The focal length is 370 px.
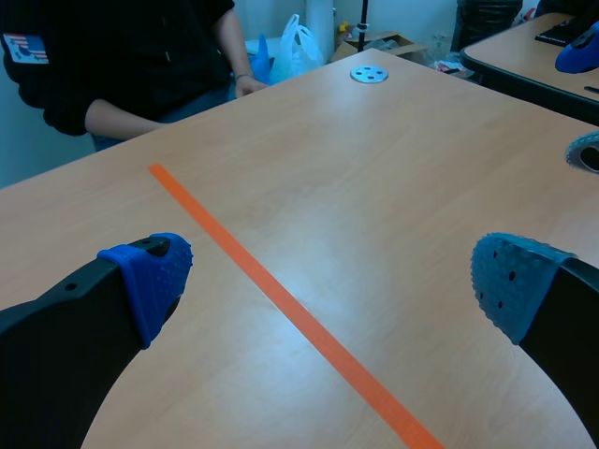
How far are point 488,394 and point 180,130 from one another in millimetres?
567

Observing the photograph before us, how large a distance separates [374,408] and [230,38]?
99.0 centimetres

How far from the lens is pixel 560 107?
696mm

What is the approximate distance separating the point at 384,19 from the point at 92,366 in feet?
9.555

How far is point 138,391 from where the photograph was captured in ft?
1.031

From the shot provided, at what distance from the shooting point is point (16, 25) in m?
0.682

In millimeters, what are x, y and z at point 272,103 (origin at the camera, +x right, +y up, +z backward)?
(-55, 236, -675)

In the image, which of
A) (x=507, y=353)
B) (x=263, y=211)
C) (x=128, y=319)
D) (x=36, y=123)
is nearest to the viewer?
(x=128, y=319)

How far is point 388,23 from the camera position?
2524 mm

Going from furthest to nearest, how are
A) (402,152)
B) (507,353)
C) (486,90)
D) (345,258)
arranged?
(486,90) → (402,152) → (345,258) → (507,353)

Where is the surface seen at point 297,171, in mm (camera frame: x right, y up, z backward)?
(-8, 86, -527)

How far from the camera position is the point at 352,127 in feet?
2.000

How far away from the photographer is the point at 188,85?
0.910m

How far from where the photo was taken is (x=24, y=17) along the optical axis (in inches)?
26.57

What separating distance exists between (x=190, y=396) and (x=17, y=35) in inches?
30.63

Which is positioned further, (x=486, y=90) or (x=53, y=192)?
(x=486, y=90)

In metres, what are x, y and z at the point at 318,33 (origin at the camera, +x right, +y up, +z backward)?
(0.105, 1.298, -2.387)

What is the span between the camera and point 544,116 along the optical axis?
2.037 ft

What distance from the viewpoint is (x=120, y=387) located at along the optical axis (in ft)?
1.040

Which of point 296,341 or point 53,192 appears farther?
point 53,192

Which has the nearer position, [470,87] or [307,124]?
[307,124]

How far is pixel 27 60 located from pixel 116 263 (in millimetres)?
876

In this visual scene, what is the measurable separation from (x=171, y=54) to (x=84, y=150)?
402mm
